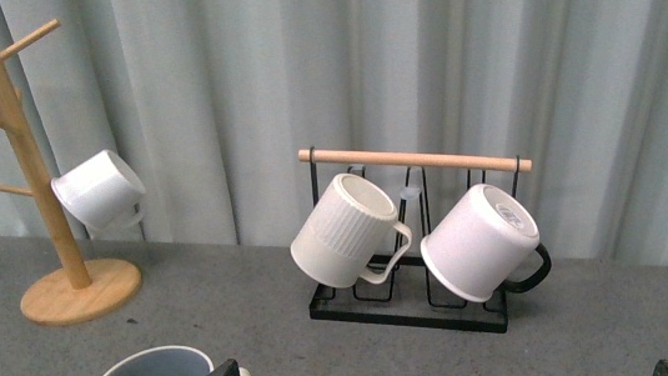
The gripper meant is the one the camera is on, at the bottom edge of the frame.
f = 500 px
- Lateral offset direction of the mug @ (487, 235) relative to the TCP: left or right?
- Right.
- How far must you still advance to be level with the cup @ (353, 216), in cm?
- 36.3 cm.
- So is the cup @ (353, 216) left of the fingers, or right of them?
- Left.
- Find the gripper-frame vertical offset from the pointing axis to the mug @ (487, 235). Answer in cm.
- 14.3 cm down.
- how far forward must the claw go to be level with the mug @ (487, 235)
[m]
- 0.339 m.
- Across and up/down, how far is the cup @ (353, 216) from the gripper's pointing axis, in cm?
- 5.0 cm left / 13.5 cm down.
